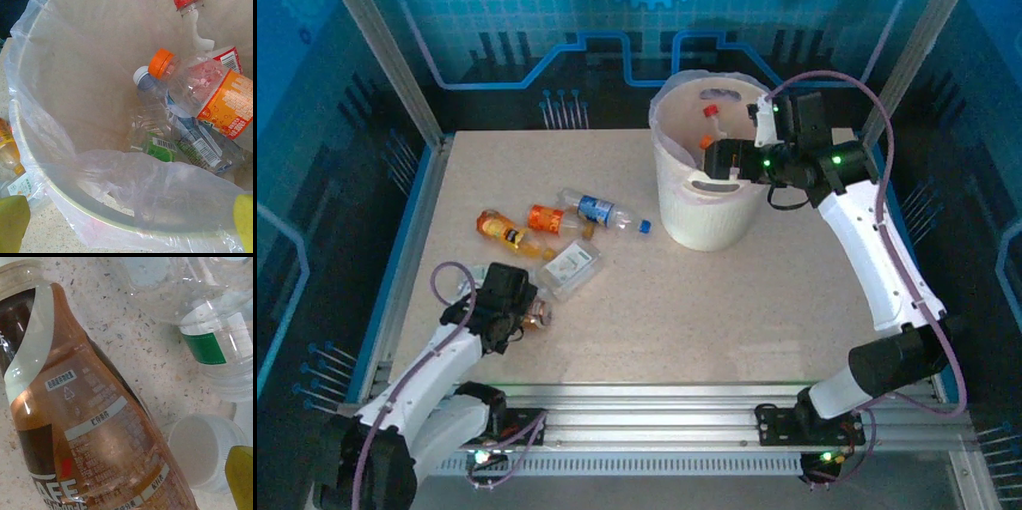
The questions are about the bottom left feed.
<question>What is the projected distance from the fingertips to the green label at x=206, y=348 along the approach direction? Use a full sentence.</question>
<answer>The remaining forward travel before the fingers are even with the green label at x=206, y=348 is 5.0 centimetres.</answer>
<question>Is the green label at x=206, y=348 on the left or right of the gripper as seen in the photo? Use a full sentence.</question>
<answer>The green label at x=206, y=348 lies to the gripper's right.</answer>
